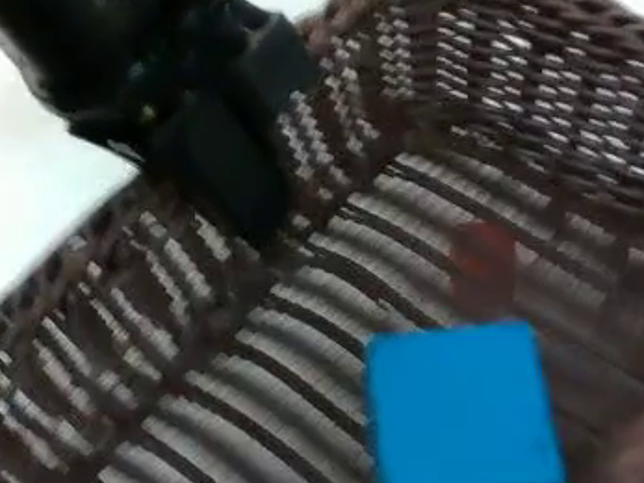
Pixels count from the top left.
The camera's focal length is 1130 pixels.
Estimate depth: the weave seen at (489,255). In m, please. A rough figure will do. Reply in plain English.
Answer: The weave seen at (489,255) sits about 0.54 m away.
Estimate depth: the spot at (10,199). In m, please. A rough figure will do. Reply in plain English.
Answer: The spot at (10,199) sits about 0.61 m away.
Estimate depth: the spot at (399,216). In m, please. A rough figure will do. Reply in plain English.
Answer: The spot at (399,216) sits about 0.56 m away.
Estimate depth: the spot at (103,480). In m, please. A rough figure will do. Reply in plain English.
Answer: The spot at (103,480) sits about 0.47 m away.
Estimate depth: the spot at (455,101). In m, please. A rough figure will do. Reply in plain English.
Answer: The spot at (455,101) sits about 0.57 m away.
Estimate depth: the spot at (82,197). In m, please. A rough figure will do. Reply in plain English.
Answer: The spot at (82,197) sits about 0.61 m away.
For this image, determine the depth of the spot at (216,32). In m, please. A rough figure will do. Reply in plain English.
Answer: About 0.34 m.
